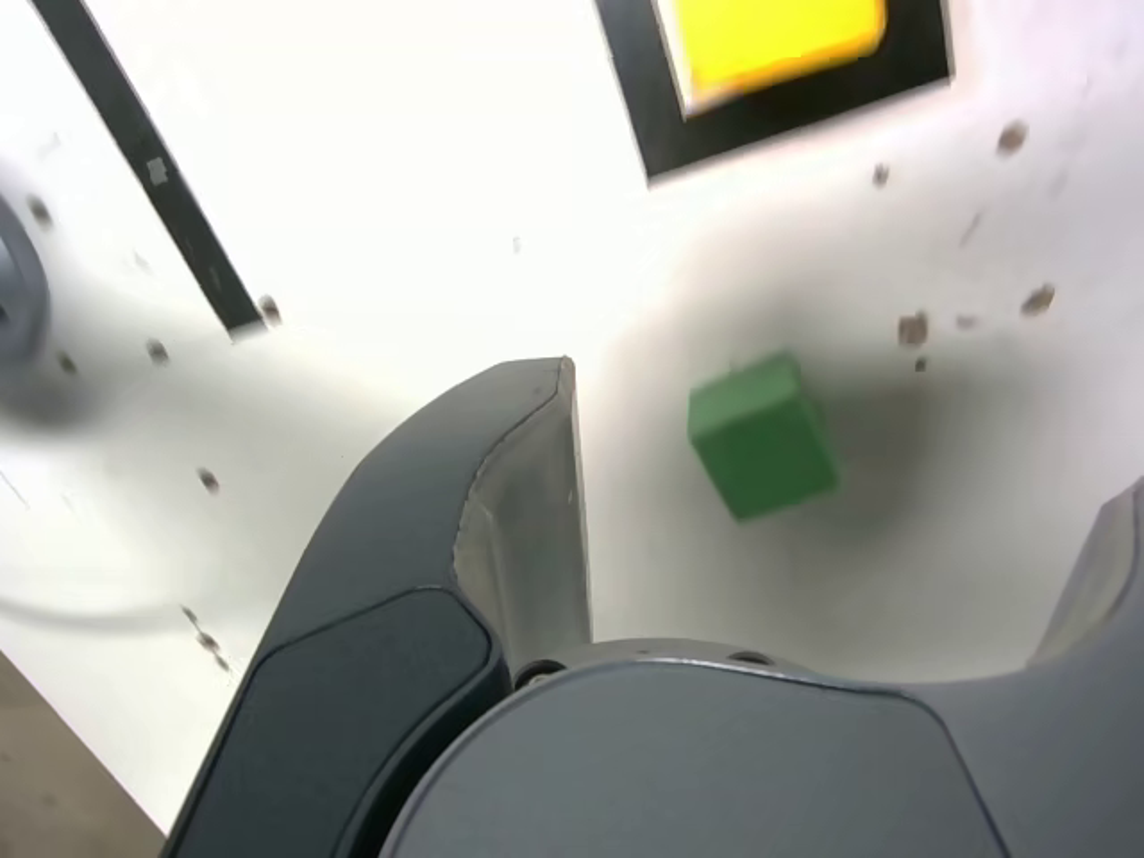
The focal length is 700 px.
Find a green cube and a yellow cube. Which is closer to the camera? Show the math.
Green cube: at (764, 435), depth ~ 23.4 cm
Yellow cube: at (774, 40), depth ~ 20.0 cm
Compare the depths: 20.0 < 23.4
Closer: yellow cube
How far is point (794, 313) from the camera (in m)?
0.253
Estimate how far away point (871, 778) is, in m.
0.051
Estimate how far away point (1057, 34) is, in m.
0.202
